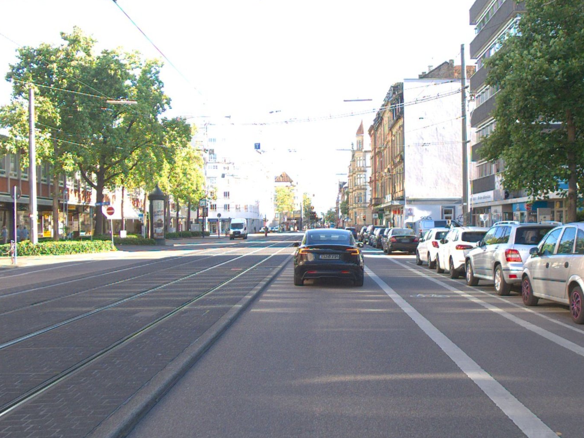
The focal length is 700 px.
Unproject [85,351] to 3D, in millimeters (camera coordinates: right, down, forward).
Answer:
(-2608, 1608, 9026)

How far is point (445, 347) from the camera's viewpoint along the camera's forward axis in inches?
354

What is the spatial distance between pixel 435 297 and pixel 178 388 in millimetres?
9235

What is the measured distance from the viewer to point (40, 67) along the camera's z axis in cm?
5171

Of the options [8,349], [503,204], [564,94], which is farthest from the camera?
[503,204]

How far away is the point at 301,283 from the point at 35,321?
743cm

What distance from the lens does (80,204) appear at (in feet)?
261

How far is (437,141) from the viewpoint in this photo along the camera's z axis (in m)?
70.5

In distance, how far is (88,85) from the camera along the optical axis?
2060 inches

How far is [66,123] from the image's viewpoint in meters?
53.2

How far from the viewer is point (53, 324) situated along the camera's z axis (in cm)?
1151

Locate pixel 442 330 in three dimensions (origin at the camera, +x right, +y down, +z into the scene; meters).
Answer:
(2.27, 1.61, 10.37)

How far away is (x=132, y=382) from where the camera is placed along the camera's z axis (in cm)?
701

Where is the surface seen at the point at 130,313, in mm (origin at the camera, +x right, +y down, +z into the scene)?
(-2865, 1611, 12605)

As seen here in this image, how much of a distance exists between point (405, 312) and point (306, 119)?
27.9m

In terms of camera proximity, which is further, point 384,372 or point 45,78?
point 45,78

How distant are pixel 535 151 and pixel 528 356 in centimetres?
1908

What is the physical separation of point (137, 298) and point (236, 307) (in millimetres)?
3621

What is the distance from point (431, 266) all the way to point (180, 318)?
1543 cm

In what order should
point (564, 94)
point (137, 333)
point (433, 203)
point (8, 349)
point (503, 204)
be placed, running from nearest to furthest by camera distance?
1. point (8, 349)
2. point (137, 333)
3. point (564, 94)
4. point (503, 204)
5. point (433, 203)

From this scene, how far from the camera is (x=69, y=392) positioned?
676 cm

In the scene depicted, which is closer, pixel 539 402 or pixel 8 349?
pixel 539 402

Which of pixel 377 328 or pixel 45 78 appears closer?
pixel 377 328
